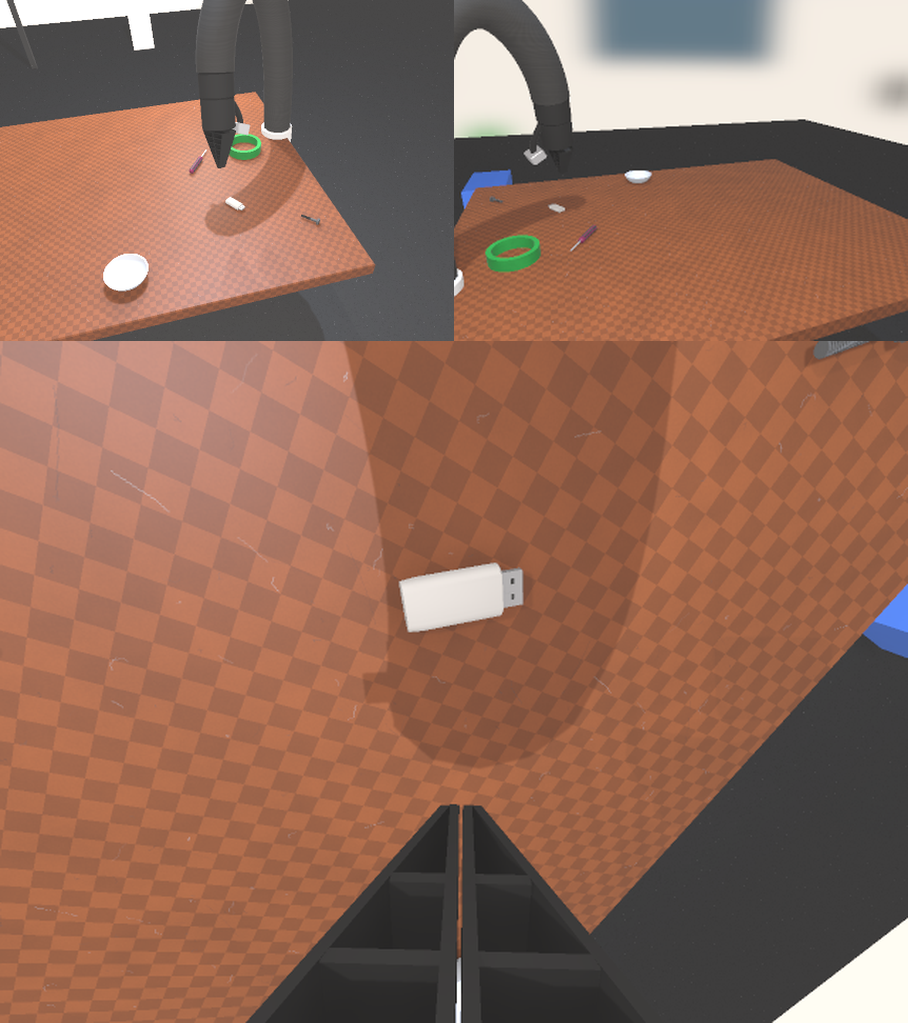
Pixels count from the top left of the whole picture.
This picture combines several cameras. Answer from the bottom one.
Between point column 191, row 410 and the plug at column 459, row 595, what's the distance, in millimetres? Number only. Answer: 96
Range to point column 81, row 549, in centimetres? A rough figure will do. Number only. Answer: 13
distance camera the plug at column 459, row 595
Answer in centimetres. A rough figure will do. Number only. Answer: 15
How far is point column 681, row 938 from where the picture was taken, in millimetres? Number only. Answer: 2140
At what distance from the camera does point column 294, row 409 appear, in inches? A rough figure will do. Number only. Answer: 5
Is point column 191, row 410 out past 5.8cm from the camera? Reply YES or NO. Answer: YES
